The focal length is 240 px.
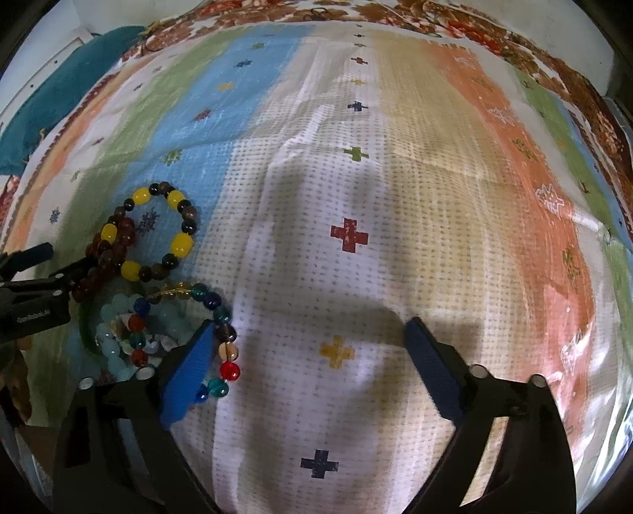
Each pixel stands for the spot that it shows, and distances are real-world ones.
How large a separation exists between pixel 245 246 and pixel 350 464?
0.123 meters

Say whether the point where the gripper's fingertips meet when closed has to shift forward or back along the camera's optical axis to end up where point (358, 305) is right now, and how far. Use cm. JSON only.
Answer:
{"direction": "back", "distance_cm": 1.8}

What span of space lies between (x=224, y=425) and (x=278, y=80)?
27.8 centimetres

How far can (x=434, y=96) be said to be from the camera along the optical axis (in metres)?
0.181

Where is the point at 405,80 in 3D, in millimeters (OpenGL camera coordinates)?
(94, 188, -193)

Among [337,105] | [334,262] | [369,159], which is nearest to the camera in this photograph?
[334,262]

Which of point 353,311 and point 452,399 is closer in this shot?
point 452,399

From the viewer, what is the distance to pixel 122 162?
0.557 ft

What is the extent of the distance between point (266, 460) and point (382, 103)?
10.07 inches

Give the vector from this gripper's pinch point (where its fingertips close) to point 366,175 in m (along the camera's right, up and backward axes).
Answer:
(0.029, 0.086, -0.008)

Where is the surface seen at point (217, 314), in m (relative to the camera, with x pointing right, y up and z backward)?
(-0.048, -0.027, -0.110)

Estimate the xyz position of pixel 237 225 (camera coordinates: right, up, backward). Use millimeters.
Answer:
(-44, 19, -131)

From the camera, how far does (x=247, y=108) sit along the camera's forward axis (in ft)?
0.577

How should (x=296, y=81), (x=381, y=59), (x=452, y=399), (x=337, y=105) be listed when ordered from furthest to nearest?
(x=381, y=59) > (x=296, y=81) > (x=337, y=105) > (x=452, y=399)

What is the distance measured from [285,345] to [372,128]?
15.4 cm

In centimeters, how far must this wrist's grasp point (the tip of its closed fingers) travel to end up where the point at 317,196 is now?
7.1

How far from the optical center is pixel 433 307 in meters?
0.109

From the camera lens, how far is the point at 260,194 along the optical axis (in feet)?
0.451

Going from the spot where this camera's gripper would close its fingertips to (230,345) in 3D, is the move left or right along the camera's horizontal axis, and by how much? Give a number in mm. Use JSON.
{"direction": "left", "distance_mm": 41}

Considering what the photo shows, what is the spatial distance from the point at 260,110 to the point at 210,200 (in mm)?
96

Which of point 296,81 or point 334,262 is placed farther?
point 296,81

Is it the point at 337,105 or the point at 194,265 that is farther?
the point at 337,105

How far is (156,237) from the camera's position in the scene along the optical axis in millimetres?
135

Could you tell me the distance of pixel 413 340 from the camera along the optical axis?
9.7cm

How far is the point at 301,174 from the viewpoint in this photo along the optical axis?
14.0 cm

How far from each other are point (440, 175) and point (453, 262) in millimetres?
61

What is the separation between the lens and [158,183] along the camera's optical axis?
0.495 ft
